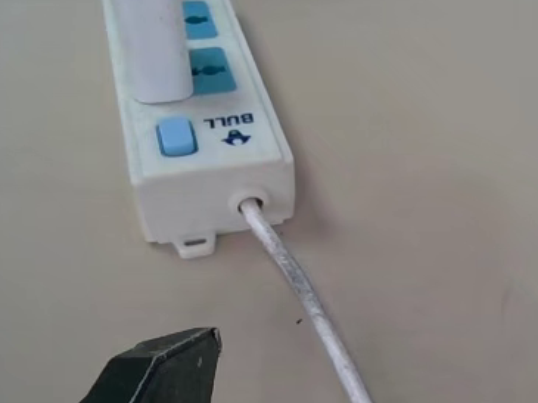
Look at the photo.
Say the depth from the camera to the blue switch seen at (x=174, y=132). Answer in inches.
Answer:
7.9 in.
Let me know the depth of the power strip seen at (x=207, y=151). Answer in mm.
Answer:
202 mm.
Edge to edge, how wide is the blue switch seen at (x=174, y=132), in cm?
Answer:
1.2 cm.
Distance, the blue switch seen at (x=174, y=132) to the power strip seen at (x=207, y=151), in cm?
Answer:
1.3 cm.
